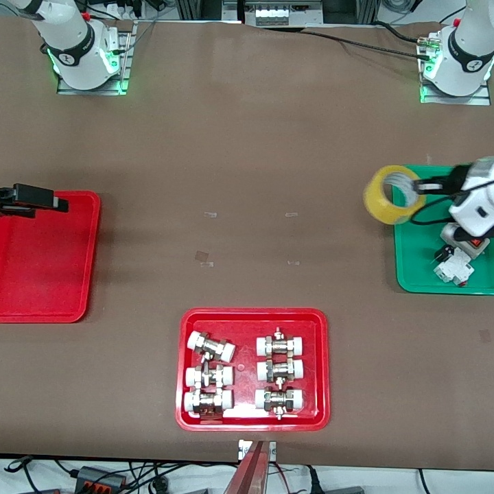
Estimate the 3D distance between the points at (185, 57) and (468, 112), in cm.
82.0
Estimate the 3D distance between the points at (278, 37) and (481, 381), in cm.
107.1
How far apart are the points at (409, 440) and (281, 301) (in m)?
0.413
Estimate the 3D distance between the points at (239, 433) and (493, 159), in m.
0.729
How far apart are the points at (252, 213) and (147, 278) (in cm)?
30.7
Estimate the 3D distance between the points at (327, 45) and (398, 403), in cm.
99.1
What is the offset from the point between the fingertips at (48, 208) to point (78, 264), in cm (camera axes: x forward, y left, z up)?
31.9, 8.2, -10.9
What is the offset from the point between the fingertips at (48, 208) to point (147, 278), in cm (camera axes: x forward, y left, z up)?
31.5, -8.9, -14.4
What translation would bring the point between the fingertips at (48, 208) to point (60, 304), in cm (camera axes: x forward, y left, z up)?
29.0, 11.3, -20.5
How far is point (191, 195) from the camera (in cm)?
116.7
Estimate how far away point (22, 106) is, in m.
1.256
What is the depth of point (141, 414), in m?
0.993
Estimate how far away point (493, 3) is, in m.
0.979
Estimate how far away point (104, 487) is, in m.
0.919
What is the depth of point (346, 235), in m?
1.133
